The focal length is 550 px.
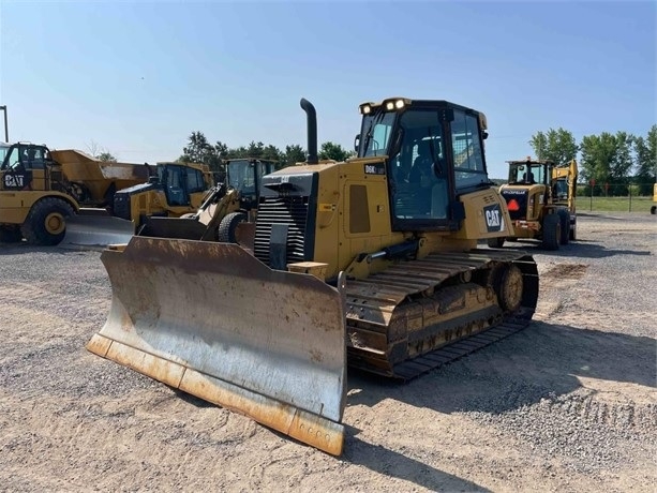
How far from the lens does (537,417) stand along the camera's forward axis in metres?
4.02

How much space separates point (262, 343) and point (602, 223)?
1058 inches

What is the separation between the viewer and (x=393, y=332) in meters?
4.62

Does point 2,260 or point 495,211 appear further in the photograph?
point 2,260

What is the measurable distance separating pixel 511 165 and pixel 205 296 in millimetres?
14677

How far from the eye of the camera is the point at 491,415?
13.3 feet

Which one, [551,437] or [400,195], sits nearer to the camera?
[551,437]

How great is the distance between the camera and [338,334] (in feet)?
12.5

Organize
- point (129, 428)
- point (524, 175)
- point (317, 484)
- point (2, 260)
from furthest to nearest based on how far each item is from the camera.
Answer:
point (524, 175)
point (2, 260)
point (129, 428)
point (317, 484)

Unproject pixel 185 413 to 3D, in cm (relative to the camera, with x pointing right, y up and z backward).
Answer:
(-107, -125, -417)

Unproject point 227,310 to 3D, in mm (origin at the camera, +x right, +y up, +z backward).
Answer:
(-837, -530, -4609)

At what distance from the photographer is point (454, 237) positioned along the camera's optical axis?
6357mm

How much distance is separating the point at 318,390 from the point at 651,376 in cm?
319

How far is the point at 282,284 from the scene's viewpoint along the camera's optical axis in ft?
13.5

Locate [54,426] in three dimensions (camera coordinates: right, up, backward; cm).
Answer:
(-197, -129, -397)

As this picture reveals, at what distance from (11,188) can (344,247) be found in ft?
44.4

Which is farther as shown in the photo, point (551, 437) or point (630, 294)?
point (630, 294)

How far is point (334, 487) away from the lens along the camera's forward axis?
3.13 meters

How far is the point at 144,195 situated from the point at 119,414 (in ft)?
45.3

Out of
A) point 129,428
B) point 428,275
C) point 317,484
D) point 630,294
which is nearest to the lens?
point 317,484

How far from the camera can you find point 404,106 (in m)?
5.81

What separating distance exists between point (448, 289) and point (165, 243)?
2.80 m

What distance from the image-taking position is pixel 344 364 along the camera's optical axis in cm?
370
